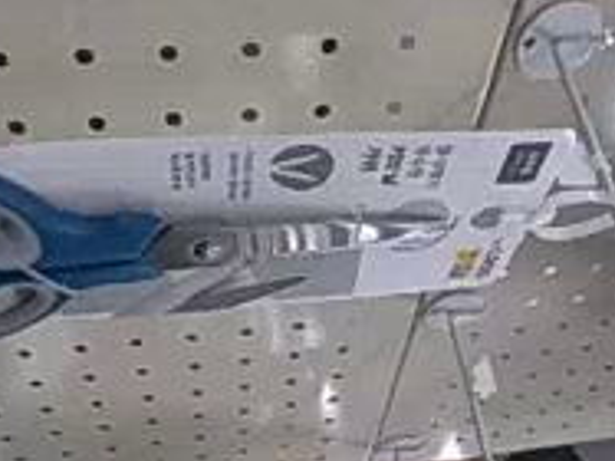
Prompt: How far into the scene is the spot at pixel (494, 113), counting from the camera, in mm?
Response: 302

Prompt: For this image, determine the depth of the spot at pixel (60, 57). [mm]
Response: 247

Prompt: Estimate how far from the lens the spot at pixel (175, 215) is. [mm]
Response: 195

